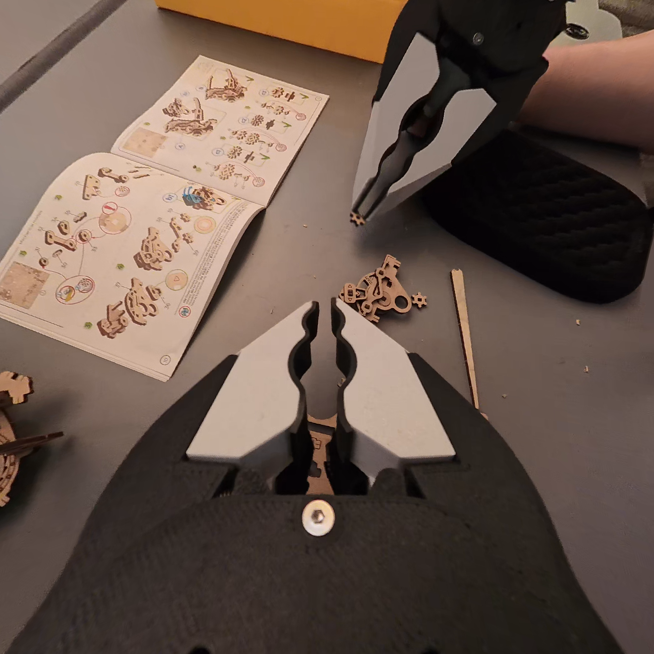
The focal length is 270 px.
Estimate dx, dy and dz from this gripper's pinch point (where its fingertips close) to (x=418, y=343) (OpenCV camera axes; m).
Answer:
(0.066, 0.026, 0.042)

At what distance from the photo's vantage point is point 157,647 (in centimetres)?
3.7

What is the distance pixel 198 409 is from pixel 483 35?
246mm

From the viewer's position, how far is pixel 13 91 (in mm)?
247

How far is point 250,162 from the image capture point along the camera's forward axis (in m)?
0.24

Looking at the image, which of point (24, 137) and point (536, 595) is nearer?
point (536, 595)

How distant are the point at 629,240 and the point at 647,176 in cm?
19.4

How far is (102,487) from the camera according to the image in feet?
0.49

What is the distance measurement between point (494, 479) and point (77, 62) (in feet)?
1.49

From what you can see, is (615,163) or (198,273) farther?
(615,163)

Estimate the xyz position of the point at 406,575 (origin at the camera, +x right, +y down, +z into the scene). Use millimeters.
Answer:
(12, 39, 43)

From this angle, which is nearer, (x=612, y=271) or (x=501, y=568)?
(x=501, y=568)

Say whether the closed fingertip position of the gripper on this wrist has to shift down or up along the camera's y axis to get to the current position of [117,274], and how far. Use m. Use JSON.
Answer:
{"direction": "up", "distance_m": 0.021}

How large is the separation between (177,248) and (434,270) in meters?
0.19

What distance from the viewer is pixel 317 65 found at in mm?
294

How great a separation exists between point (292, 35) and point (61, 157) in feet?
0.86

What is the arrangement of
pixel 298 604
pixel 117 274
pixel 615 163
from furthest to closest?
pixel 615 163 → pixel 117 274 → pixel 298 604

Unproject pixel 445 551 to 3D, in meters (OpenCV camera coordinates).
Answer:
(0.020, 0.038, 0.046)

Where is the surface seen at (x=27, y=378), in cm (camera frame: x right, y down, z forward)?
(-15.8, 2.7, 14.5)

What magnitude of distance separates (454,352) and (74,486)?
9.57 inches

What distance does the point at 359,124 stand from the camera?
268mm

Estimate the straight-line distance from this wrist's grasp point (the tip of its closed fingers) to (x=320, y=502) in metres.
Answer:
0.11

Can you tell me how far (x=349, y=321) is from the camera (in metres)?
0.11

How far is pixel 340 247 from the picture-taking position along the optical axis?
0.22 m

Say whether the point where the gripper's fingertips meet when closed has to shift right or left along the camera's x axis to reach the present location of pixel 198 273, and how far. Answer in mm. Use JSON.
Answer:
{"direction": "left", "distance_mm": 88}

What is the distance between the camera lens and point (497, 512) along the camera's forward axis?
54 mm

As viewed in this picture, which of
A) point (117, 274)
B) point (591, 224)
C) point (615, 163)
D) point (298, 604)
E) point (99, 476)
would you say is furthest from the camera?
point (615, 163)
